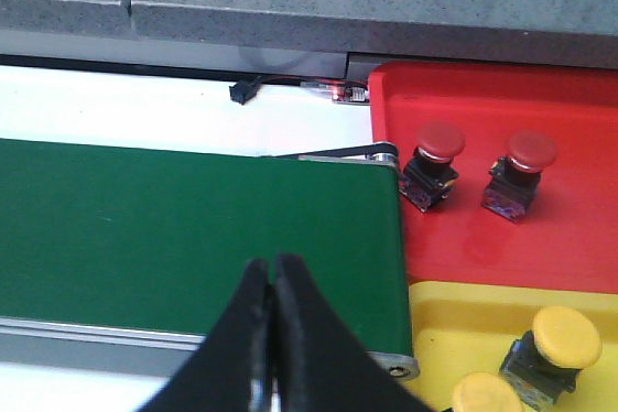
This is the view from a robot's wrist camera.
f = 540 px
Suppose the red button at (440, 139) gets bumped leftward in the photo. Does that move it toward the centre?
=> yes
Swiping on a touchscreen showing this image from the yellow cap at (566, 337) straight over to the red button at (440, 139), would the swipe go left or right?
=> left
